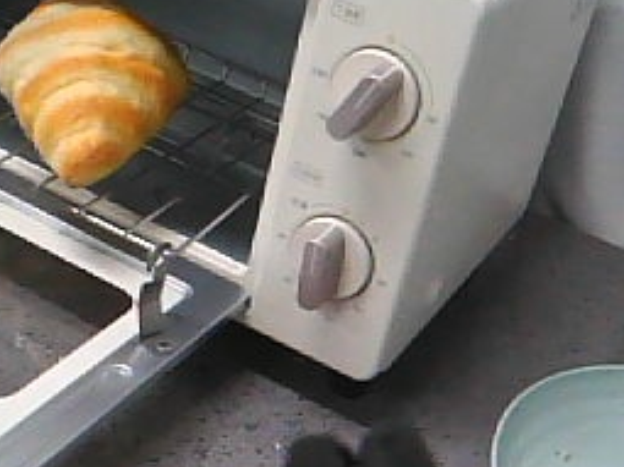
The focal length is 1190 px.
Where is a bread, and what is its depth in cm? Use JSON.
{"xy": [89, 74], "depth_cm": 51.2}
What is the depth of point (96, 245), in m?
0.53
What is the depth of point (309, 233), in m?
0.49
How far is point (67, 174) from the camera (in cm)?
49.5
